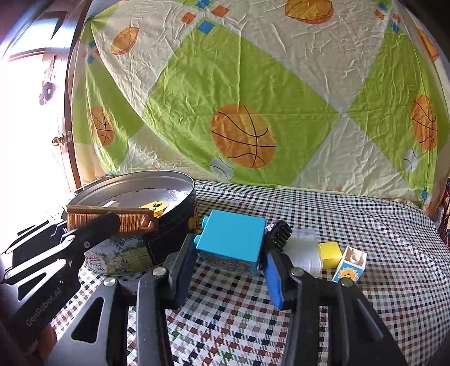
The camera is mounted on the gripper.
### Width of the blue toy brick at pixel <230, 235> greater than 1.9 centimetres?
yes

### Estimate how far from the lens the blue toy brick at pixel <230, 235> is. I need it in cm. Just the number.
10.4

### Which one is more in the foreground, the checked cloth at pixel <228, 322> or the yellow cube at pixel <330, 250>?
checked cloth

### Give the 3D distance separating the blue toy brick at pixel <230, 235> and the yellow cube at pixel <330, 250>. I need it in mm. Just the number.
168

